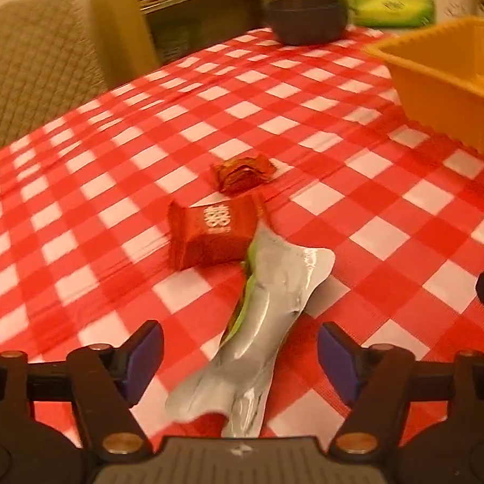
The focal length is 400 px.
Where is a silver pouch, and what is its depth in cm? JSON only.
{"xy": [267, 321], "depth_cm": 17.9}
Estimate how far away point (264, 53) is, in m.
0.52
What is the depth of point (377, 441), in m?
0.06
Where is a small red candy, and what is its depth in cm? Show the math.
Pixel: (243, 174)
Endpoints: (217, 183), (273, 162)
Apparent size = √((273 - 217)² + (183 - 162)²) = 60 px
Actual size ≈ 4.5 cm
Distance from the camera = focal length × actual size / apparent size = 400 × 4.5 / 60 = 30.0 cm
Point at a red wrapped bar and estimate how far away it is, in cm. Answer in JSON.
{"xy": [214, 236], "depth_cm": 23.1}
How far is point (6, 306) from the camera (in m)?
0.25
